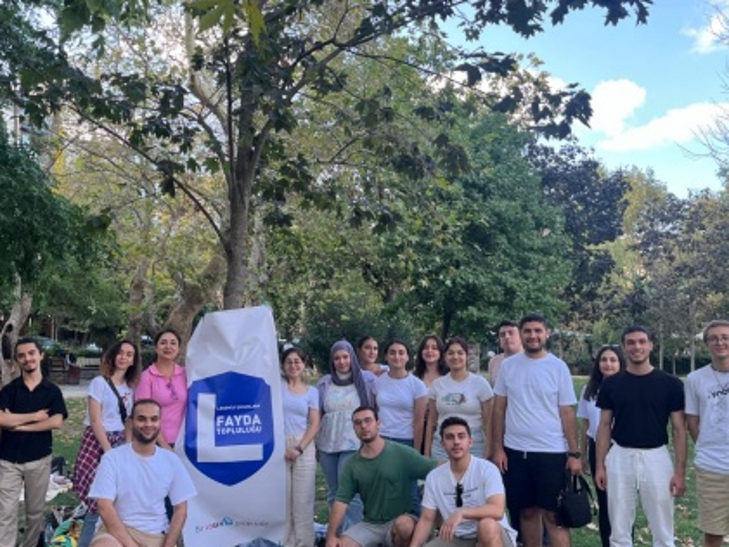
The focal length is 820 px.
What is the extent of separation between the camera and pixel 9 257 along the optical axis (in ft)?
31.3

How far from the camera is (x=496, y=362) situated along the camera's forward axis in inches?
284

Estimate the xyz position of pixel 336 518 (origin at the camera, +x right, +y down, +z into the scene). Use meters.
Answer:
(-0.18, 1.62, 5.43)

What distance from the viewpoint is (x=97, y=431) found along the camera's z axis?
222 inches

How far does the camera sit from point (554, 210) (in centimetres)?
2124

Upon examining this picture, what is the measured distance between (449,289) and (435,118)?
37.8ft

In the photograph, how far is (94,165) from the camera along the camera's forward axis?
1341 cm

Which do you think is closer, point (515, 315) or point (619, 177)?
point (515, 315)

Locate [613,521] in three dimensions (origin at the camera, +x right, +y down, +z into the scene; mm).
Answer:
(1548, 1544, 5139)

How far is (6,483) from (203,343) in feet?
5.45

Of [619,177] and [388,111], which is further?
[619,177]

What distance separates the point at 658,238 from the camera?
36056mm

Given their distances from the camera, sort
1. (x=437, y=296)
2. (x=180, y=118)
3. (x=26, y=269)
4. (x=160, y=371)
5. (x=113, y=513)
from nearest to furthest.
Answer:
(x=113, y=513), (x=160, y=371), (x=180, y=118), (x=26, y=269), (x=437, y=296)

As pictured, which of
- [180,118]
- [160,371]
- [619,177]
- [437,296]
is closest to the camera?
[160,371]

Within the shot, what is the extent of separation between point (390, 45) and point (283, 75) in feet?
15.7

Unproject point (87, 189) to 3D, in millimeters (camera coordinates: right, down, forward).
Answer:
(-5230, -1584, 15461)

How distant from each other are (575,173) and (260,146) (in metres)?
22.4

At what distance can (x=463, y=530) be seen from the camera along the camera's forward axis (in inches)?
205

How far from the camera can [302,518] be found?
6.14m

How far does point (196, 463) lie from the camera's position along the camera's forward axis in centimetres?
609

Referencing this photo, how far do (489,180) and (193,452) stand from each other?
47.4 feet

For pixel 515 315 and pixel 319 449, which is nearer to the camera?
pixel 319 449

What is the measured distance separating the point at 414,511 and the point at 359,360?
143 centimetres
